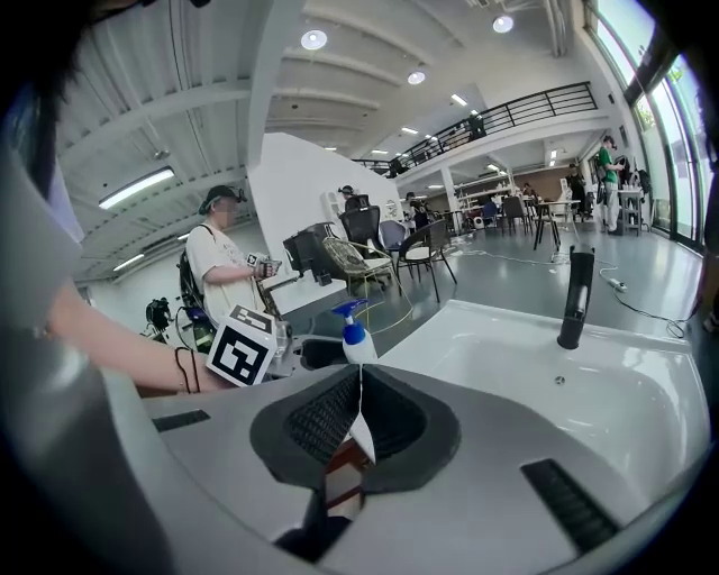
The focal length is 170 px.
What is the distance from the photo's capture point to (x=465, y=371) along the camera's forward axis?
28.2cm

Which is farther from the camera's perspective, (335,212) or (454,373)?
(335,212)

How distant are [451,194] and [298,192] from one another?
4995 mm

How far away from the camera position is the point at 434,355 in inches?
12.39

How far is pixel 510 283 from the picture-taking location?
1321 millimetres

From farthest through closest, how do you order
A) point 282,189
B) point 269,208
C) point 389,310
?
1. point 282,189
2. point 269,208
3. point 389,310

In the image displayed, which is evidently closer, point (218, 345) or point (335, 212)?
point (218, 345)

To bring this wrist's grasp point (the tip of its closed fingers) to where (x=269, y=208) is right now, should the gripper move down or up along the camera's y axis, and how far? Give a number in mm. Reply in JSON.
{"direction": "up", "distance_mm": 1306}

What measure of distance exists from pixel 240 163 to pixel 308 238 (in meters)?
2.018

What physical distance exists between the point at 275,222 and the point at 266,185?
67.4 cm

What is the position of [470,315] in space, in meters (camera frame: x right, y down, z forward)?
(0.270, 0.084, 0.378)

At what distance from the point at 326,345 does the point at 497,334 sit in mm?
345

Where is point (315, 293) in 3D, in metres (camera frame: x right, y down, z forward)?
(-0.285, 0.074, 1.015)

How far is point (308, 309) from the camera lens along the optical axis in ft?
2.934

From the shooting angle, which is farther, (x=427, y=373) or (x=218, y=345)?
(x=427, y=373)

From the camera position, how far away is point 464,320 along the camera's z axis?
0.370 metres

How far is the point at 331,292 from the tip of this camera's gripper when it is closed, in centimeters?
88.2

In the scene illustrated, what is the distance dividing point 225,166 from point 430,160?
6.134 meters

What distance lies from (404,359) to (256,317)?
28.1 centimetres

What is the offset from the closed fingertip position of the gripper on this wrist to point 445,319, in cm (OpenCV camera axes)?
(22.0, 4.4, 29.6)

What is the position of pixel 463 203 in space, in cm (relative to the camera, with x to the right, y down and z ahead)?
(356.5, -273.2, 515.3)

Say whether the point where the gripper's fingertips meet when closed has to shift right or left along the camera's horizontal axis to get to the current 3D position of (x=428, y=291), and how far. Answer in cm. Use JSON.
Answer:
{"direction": "right", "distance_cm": 69.7}

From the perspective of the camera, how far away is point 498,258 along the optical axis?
1987mm

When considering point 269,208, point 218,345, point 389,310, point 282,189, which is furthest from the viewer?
point 282,189

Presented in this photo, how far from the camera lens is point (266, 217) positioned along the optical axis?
8.380 ft

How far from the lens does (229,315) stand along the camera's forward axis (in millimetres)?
160

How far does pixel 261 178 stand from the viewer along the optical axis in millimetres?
2394
